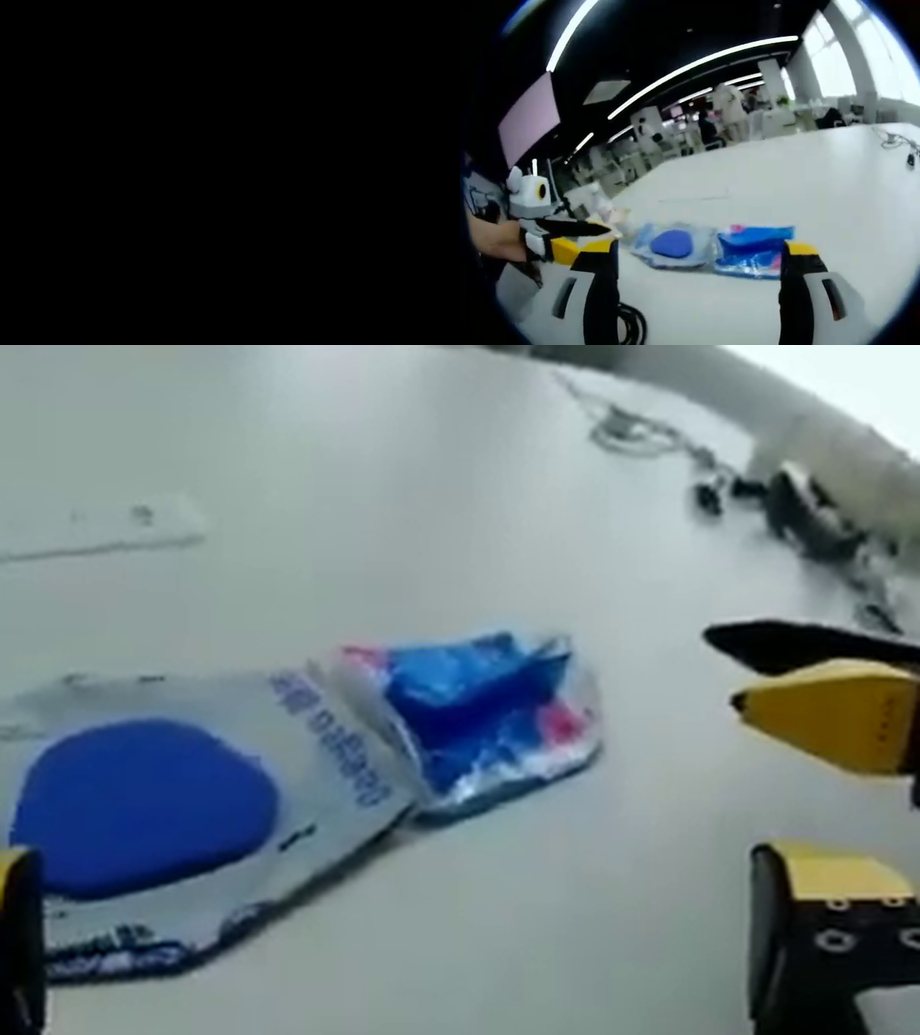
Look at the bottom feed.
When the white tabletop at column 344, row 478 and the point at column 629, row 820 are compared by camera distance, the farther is the white tabletop at column 344, row 478.
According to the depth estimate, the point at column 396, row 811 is 27 cm from the camera.
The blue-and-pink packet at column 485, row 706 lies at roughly 35 cm from the camera.
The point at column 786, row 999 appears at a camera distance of 8 cm.
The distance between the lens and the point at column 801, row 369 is 186 cm.
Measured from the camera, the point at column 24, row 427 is 43 cm away.
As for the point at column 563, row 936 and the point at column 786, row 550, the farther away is the point at column 786, row 550.
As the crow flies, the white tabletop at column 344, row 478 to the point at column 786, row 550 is 64 cm.
